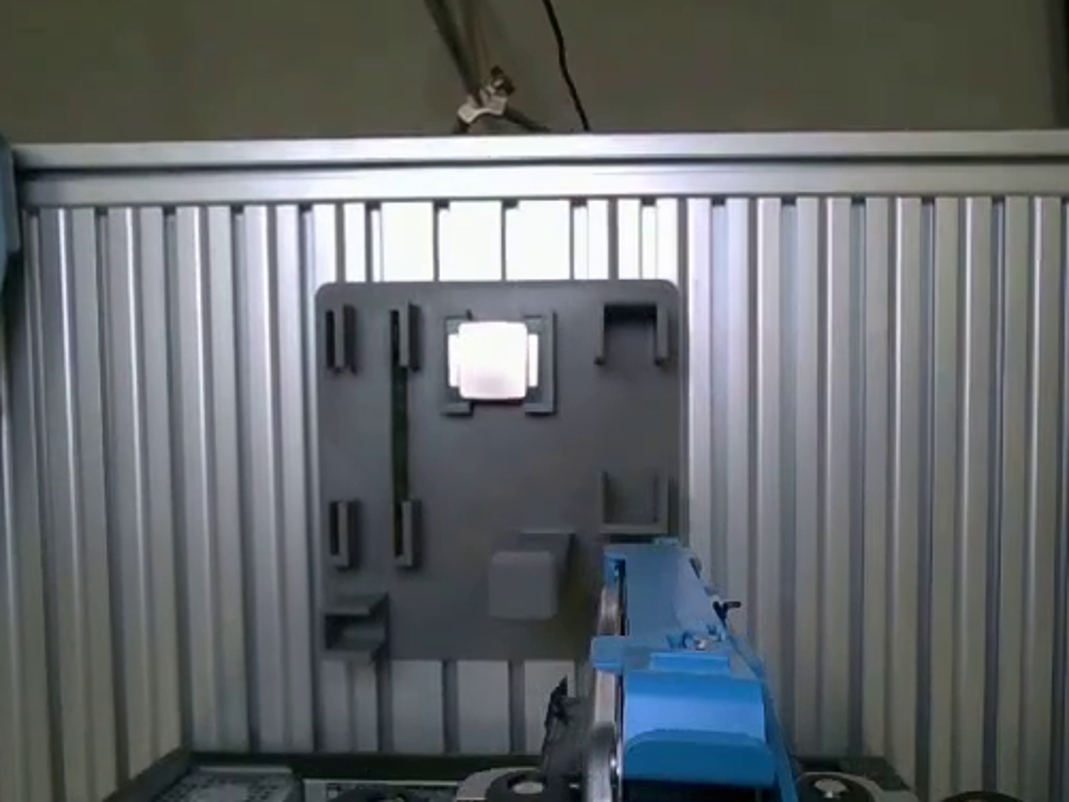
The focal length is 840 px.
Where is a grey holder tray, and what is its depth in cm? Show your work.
Pixel: (500, 421)
Edges: (499, 285), (503, 658)
Size in the image = √((503 - 499)² + (658 - 285)²) = 373 px
Actual size ≈ 21.4 cm
Depth = focal length · actual size / size in the image = 840 · 21.4 / 373 = 48.2 cm
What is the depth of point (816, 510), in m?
0.48
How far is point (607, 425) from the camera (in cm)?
47.5
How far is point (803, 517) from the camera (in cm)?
48.4
